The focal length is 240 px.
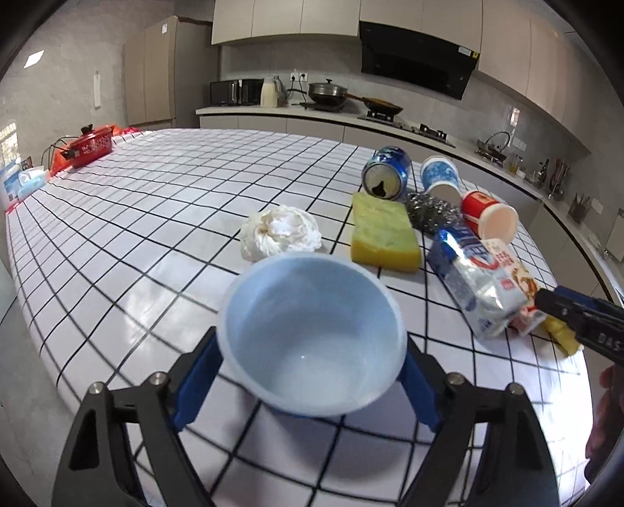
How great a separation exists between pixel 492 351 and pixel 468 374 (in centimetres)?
3.8

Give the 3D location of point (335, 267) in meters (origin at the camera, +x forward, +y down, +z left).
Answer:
(0.115, 0.001, -0.015)

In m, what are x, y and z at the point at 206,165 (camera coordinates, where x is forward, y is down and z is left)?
(0.364, -0.176, 0.169)

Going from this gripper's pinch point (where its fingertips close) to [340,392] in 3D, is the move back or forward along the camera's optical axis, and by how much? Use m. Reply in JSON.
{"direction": "back", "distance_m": 0.027}

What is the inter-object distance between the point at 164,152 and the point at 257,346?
0.54m

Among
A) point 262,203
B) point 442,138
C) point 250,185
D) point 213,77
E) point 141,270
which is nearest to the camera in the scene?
point 141,270

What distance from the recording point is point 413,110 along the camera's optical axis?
5.041ft

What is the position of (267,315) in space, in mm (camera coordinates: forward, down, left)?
(117, 25, 19)

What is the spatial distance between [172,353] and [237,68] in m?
2.67

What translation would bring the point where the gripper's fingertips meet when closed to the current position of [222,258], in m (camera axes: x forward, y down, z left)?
(0.063, -0.041, 0.069)

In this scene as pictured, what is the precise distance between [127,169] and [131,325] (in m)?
0.41

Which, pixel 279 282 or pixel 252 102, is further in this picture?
pixel 252 102

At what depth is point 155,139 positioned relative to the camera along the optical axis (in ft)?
1.84

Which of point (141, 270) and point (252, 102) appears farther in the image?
point (252, 102)

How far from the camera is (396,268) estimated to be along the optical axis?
0.20 m

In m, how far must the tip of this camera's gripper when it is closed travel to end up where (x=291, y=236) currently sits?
0.07

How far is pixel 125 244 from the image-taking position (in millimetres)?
197

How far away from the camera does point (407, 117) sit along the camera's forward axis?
1.60m

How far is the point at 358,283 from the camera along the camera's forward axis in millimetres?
113

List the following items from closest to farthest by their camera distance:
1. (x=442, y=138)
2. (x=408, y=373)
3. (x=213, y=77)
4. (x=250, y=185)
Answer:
(x=408, y=373) → (x=250, y=185) → (x=442, y=138) → (x=213, y=77)

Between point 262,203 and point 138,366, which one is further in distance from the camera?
point 262,203

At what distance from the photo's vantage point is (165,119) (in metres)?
1.53

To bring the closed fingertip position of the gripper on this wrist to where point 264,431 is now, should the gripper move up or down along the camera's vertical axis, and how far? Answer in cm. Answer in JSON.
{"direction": "down", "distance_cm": 5.0}

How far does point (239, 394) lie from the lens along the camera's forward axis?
4.53 inches

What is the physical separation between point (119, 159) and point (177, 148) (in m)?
0.18

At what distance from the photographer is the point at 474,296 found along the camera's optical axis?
0.15 meters

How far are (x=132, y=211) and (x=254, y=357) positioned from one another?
26.8cm
